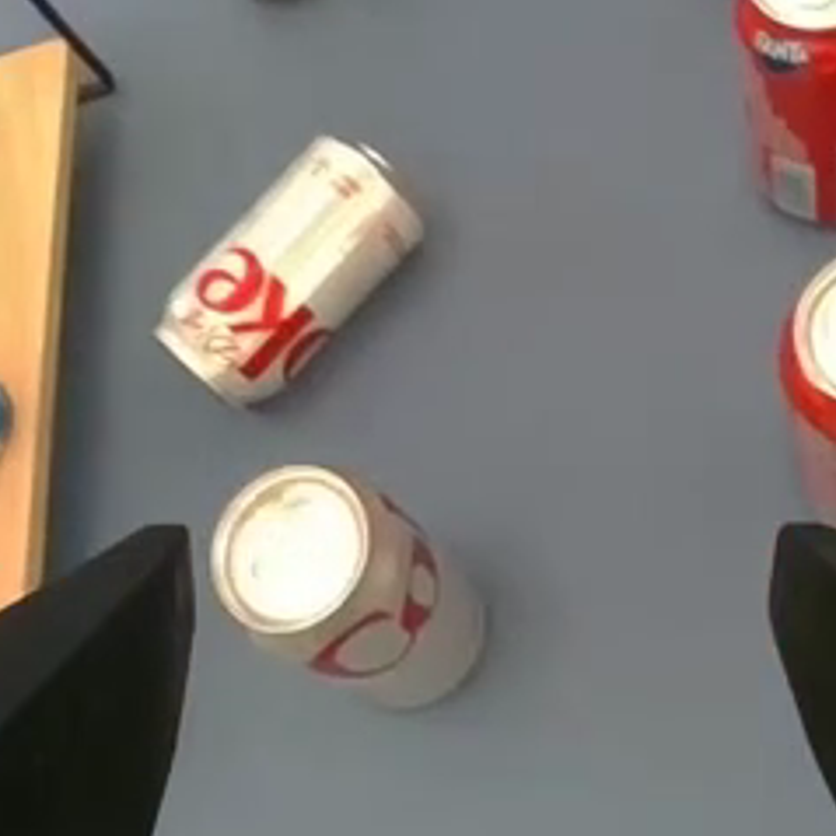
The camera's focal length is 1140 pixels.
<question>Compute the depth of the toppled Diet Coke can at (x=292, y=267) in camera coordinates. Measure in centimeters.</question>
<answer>Looks like 47.7 cm.</answer>
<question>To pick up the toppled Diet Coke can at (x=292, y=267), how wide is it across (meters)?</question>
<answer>About 0.061 m.</answer>
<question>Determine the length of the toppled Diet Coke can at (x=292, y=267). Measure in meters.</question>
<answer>It comes to about 0.119 m.</answer>
